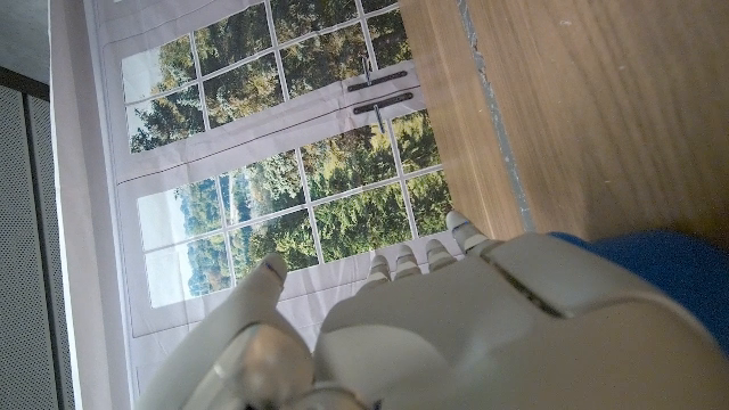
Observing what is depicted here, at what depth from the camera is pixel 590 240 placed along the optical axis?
161 mm

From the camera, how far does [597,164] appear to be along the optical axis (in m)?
0.14

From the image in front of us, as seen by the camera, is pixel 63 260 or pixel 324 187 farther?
pixel 63 260

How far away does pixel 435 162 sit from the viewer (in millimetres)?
510

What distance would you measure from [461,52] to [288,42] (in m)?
0.43

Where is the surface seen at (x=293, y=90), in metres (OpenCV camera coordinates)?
(-0.143, -0.244, 0.554)

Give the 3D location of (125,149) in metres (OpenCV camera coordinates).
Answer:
(-0.558, -0.136, 0.607)

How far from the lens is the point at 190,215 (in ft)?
1.88

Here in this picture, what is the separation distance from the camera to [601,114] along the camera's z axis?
0.430ft

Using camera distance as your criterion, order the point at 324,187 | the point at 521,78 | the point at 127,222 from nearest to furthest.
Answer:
the point at 521,78 → the point at 324,187 → the point at 127,222

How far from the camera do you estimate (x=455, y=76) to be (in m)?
0.32

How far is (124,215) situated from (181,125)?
0.23 m

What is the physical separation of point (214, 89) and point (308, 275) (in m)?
0.45

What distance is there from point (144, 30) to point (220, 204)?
46.7 centimetres

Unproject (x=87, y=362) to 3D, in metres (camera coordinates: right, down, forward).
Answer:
(-0.611, 0.312, 0.570)

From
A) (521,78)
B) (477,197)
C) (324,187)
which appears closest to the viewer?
(521,78)

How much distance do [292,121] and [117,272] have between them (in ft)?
1.71

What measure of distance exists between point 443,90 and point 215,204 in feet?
1.66

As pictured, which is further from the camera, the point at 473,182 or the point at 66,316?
the point at 66,316

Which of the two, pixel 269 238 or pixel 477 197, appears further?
pixel 269 238

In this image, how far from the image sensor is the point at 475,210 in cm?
36.7

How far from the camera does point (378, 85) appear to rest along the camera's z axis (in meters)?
0.53

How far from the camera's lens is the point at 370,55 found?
0.54 metres
